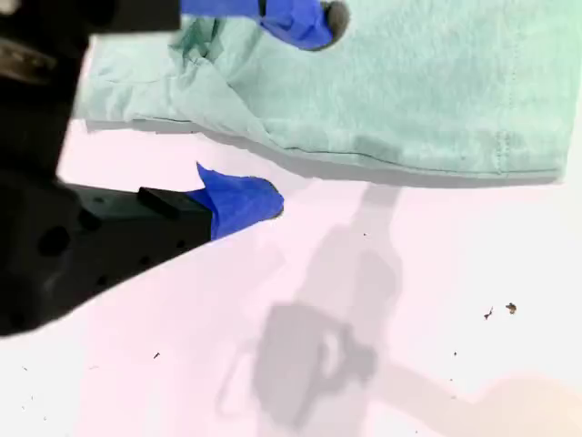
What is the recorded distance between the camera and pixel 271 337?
0.170 m

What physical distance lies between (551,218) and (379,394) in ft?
0.288

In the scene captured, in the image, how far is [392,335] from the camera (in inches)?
5.67

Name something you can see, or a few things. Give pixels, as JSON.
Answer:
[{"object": "stitched hem", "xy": [505, 150]}]

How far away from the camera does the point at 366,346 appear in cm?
14.8

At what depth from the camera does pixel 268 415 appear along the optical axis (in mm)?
161

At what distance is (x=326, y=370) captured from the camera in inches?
6.05

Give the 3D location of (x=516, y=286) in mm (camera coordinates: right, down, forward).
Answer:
(66, 27, 128)

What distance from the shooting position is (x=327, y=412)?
0.149m

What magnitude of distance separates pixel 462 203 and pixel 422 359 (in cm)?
6.2

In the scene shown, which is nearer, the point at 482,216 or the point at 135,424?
the point at 482,216

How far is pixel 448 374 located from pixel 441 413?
0.013 m

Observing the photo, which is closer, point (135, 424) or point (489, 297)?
point (489, 297)

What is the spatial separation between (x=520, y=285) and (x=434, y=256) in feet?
0.094

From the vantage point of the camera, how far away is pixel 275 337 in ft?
0.556

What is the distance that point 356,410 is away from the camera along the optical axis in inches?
5.66

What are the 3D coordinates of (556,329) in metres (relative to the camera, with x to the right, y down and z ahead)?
(0.073, 0.039, 0.119)

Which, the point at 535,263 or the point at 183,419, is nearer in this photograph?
the point at 535,263
